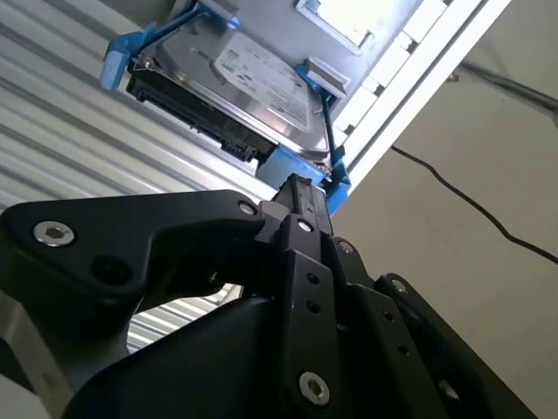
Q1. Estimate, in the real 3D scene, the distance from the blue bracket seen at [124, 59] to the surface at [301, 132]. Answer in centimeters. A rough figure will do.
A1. 9 centimeters

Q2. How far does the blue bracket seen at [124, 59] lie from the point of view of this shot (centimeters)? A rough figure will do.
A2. 15 centimeters

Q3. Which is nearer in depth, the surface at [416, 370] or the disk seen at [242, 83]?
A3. the surface at [416, 370]

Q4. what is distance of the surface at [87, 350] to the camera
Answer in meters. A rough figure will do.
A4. 0.07 meters

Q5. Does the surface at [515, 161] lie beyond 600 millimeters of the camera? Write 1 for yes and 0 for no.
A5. 1

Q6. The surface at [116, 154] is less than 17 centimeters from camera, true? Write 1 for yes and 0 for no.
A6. 0

